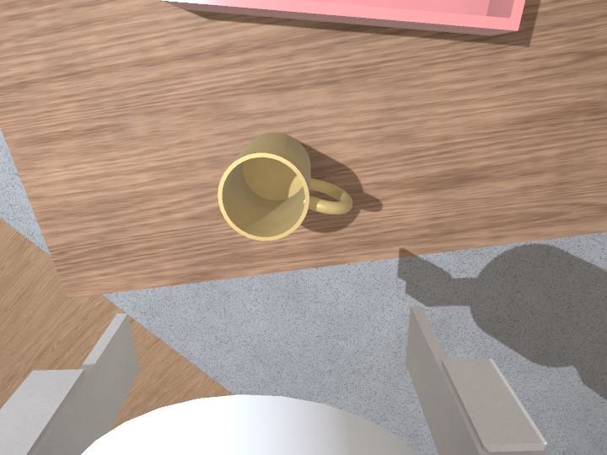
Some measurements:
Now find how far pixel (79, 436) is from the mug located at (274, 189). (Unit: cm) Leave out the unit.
30.2
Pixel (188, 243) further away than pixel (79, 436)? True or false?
true
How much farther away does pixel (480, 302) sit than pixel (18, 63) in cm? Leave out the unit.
7.1
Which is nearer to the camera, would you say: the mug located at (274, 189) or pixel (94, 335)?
mug located at (274, 189)
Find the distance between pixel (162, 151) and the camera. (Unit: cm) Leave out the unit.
38.9
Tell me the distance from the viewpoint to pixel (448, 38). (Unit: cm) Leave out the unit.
34.9
